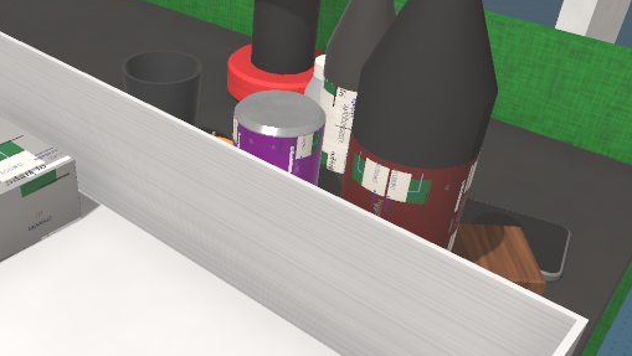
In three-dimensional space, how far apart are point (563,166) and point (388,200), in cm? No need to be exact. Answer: 36
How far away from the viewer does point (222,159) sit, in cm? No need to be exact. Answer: 46
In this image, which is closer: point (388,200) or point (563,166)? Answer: point (388,200)
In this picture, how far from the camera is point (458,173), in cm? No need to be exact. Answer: 40
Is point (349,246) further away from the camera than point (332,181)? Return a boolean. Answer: False
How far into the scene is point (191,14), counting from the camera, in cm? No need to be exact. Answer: 96
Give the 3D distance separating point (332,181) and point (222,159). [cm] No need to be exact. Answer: 16
